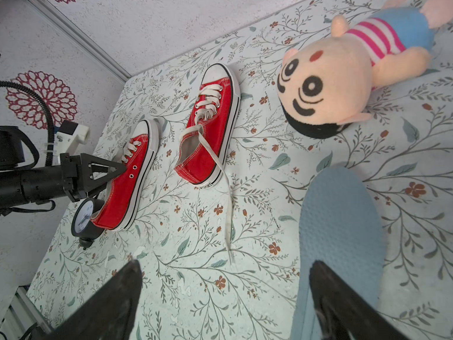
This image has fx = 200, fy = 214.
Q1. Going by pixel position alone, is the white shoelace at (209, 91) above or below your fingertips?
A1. Above.

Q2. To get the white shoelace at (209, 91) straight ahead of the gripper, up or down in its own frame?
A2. Up.

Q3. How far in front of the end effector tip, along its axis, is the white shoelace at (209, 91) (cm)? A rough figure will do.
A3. ~33 cm.

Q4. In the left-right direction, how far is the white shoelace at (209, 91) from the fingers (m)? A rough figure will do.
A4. 0.03 m left.

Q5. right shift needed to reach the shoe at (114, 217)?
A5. No.

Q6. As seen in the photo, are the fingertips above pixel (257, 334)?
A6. Yes.

